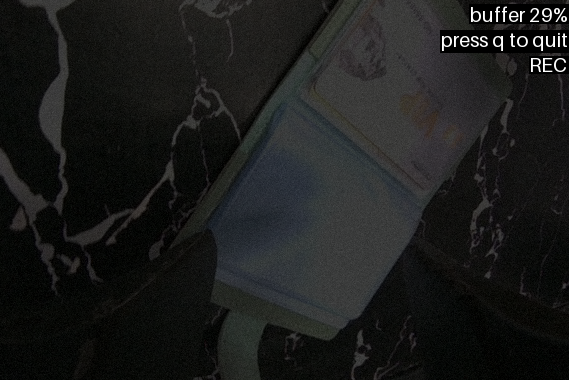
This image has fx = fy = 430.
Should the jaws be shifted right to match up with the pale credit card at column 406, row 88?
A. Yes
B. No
A. Yes
